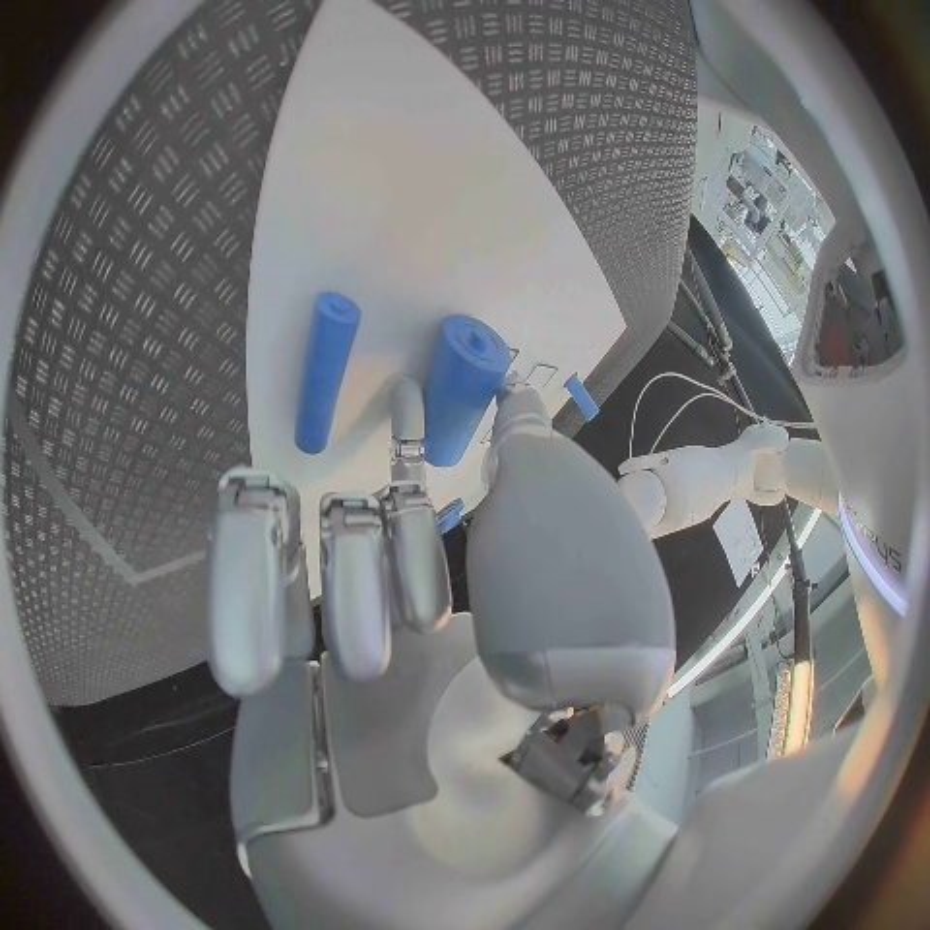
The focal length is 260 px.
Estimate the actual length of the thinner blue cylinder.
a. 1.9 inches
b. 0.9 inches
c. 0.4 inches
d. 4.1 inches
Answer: a
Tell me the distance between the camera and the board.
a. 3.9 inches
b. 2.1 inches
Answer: b
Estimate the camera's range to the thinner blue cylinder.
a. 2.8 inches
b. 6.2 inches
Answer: a
